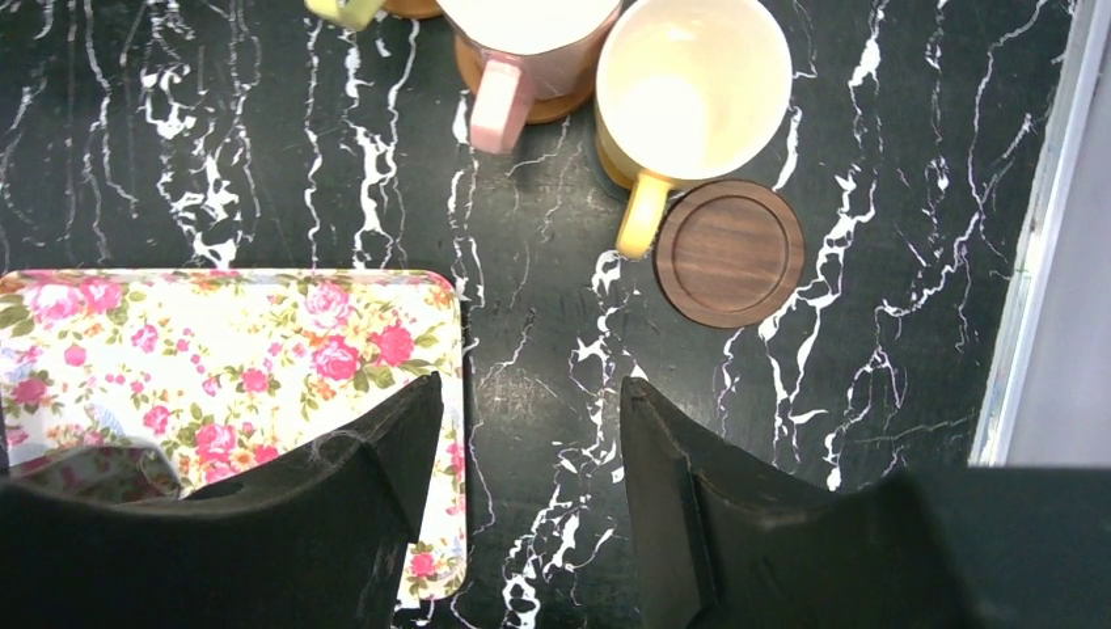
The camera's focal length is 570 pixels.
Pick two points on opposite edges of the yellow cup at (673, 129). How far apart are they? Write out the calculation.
True size ≈ 7.5 cm
Endpoints: (598, 129), (777, 129)
Size in the image = 777 − 598 = 179 px
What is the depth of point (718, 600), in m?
0.064
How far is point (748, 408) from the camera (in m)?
0.360
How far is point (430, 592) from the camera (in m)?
0.372
